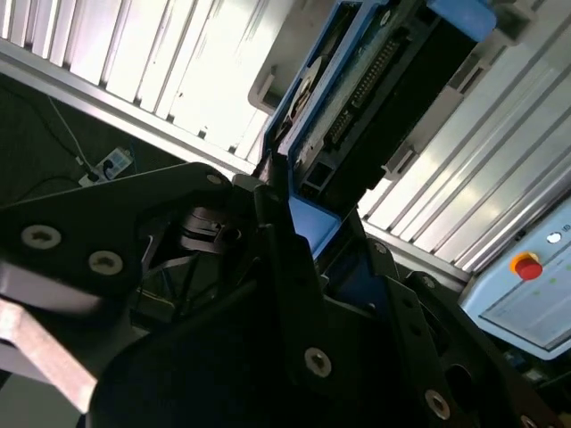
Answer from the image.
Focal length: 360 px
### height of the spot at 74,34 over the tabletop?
It's 0.0 in up.

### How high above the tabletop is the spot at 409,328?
Its height is 13.7 in.

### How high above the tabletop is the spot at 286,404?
It's 14.6 in up.

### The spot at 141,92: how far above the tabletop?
It's 0.0 in up.

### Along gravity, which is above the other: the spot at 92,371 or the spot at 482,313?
It's the spot at 92,371.

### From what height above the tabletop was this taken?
The camera is at 15.9 in.

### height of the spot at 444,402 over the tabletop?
It's 14.4 in up.

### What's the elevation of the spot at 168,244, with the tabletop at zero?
It's 12.7 in up.

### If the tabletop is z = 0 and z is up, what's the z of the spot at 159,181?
Its height is 12.6 in.

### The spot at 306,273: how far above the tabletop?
Its height is 13.4 in.

